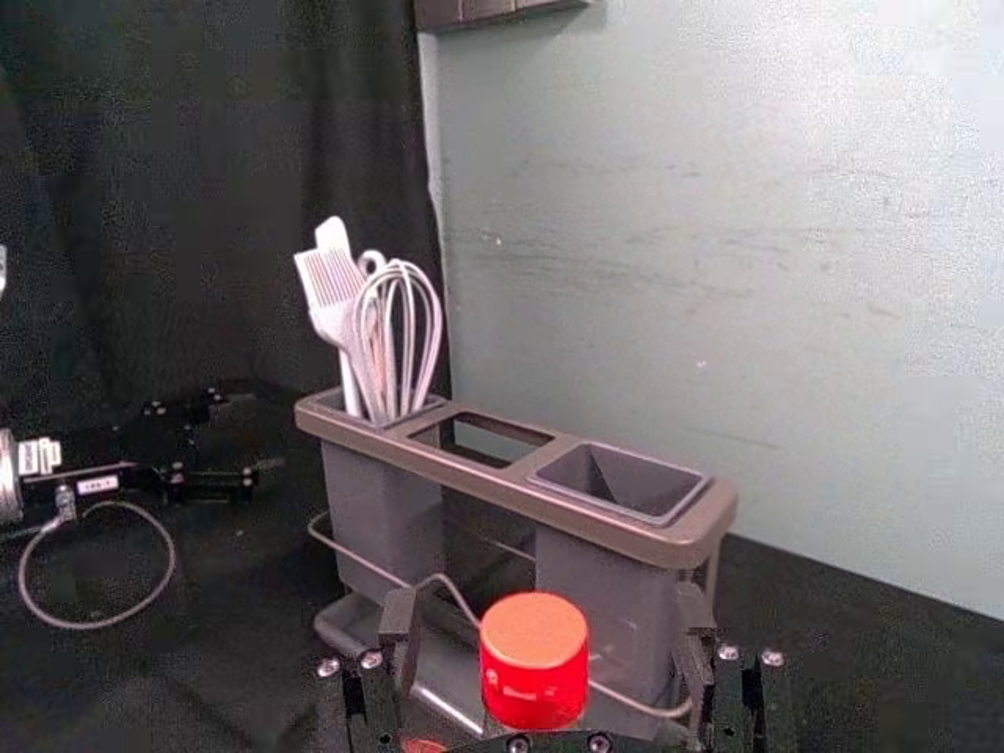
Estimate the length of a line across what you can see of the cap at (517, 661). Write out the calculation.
True size: about 2.8 cm
Edges: (480, 661), (587, 661)
Size in pixels = 587 - 480 = 107 px
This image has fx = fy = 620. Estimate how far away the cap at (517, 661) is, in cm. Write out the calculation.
Distance = focal length * true size / size in pixels = 620 * 2.8 / 107 = 16.2 cm
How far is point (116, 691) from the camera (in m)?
0.362
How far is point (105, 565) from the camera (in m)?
0.472
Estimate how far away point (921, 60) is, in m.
0.575
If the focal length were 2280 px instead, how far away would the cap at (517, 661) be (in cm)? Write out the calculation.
Distance = focal length * true size / size in pixels = 2280 * 2.8 / 107 = 59.7 cm
